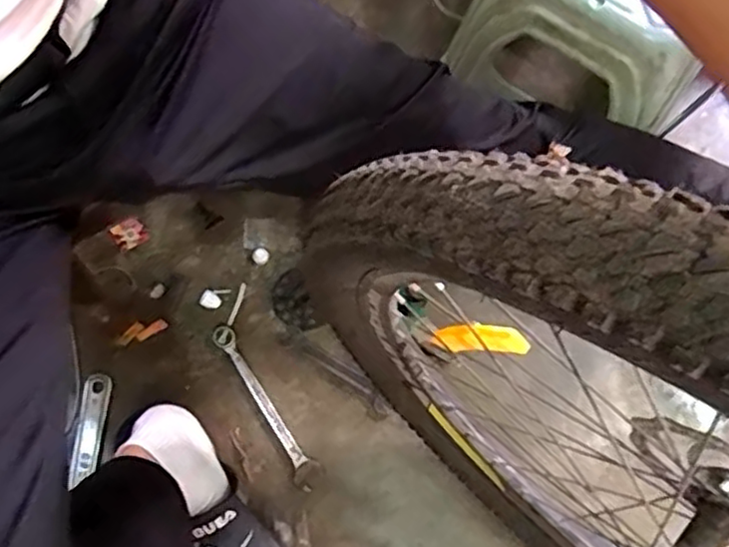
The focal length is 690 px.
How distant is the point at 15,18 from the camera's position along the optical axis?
13.55 inches

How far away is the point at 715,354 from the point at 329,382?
640 mm

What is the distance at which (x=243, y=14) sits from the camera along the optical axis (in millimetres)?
539

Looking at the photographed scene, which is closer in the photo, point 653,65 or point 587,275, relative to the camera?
point 587,275

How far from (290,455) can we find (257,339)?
139 millimetres

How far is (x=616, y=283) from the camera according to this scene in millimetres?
216

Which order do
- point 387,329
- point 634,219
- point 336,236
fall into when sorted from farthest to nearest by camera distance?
point 387,329 → point 336,236 → point 634,219

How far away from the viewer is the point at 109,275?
82.3 centimetres

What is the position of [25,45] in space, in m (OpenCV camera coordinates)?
(-0.176, -0.118, 0.352)

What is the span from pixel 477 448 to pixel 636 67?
42.6 cm

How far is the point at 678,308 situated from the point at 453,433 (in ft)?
1.69

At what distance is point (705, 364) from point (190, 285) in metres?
0.69

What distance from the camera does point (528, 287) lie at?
24.1cm

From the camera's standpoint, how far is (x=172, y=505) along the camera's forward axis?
1.964 feet

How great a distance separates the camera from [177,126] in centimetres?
52.1

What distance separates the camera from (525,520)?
0.73 m

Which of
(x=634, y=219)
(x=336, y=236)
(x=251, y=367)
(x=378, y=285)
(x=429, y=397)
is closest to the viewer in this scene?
(x=634, y=219)

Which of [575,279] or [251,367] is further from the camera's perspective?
[251,367]

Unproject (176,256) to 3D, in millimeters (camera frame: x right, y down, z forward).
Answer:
(-235, -22, 850)

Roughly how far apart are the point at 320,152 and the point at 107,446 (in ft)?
1.39

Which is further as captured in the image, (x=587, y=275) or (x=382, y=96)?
(x=382, y=96)

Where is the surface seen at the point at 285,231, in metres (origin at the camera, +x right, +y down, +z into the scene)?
(-0.097, -0.052, 0.845)

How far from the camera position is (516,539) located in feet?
2.56
